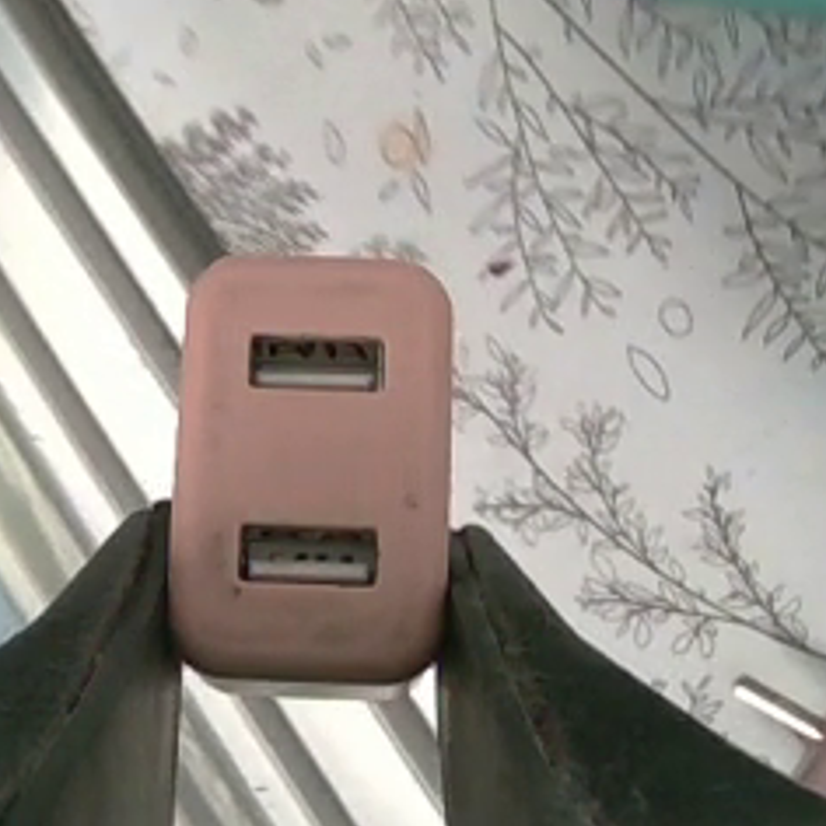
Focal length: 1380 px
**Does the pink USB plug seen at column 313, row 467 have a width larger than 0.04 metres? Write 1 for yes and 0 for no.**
0

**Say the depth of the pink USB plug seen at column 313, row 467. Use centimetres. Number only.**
12.6

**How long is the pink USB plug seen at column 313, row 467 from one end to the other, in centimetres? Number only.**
4.1

